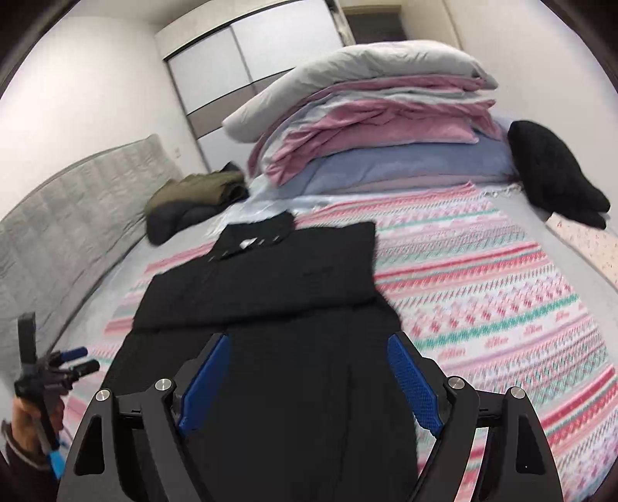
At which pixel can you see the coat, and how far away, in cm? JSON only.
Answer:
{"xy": [270, 294], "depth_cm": 41.0}

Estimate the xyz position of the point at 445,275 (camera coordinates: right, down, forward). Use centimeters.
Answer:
(22.4, 1.4, 35.3)

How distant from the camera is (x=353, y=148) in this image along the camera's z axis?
636mm

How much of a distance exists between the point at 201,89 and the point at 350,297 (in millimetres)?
2374

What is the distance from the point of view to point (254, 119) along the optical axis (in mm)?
647

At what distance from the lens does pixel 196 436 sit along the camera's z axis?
219 millimetres

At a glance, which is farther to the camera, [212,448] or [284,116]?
[284,116]

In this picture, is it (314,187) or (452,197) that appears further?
(314,187)

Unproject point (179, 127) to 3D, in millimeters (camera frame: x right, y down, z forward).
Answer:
(-1200, -1282, 1655)

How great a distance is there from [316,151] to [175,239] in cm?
68.3

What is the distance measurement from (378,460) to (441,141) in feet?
2.327

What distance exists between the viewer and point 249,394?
262 millimetres

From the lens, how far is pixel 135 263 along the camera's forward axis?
0.843 metres

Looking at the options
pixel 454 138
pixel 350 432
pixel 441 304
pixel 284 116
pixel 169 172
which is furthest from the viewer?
pixel 169 172

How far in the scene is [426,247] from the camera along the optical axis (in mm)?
420

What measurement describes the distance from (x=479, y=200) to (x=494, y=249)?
0.690 ft

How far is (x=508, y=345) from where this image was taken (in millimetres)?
224

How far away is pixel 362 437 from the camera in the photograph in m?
0.195
